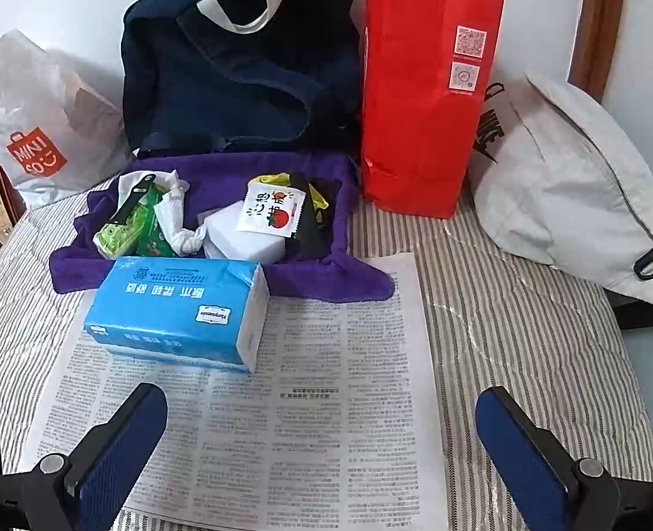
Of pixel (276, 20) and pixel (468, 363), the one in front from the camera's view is pixel (468, 363).
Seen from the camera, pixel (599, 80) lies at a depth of 43.0 cm.
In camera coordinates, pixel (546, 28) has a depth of 42.8 cm.
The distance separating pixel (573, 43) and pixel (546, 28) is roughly 6.4 cm.
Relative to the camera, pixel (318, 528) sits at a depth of 20.7 cm.
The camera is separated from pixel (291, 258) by 38.4 cm.
